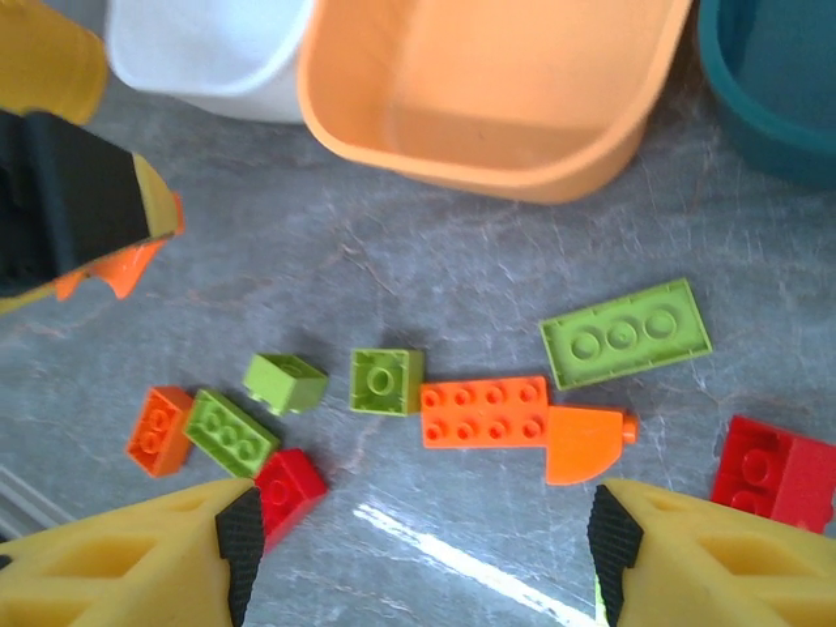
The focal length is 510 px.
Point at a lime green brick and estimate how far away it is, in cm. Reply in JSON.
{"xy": [387, 378], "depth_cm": 26.2}
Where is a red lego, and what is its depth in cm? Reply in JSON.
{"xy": [291, 486], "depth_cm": 27.3}
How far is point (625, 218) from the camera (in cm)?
23.4
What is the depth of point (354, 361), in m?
0.261
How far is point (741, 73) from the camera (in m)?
0.215
